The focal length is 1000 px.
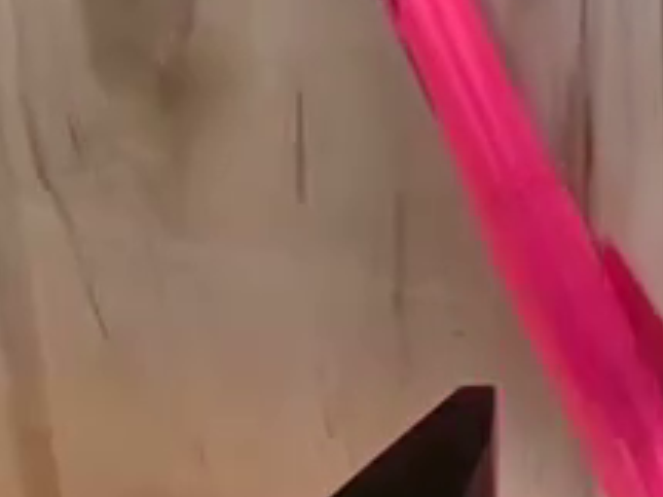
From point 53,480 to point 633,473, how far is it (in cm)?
8.5

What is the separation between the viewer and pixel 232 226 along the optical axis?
5.34 inches

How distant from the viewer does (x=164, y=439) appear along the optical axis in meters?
0.146

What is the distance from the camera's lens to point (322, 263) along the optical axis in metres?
0.132

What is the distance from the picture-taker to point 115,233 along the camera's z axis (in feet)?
0.466

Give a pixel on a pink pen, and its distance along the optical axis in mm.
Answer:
(479, 100), 117 mm

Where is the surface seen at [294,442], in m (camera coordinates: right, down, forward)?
(-0.004, 0.026, 0.139)

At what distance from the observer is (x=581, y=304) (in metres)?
0.116

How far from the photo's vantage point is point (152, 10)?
133 mm

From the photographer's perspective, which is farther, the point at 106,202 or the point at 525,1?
the point at 106,202

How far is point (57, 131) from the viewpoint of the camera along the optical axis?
0.466ft

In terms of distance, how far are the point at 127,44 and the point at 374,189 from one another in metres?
0.037

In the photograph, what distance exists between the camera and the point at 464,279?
0.126m

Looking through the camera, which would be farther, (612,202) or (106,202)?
(106,202)

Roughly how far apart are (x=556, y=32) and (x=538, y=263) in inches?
1.08

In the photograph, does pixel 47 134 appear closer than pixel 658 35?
No

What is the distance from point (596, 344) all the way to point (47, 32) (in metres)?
0.082

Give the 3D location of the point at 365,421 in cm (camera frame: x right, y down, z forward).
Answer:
(0.5, 2.3, 13.5)
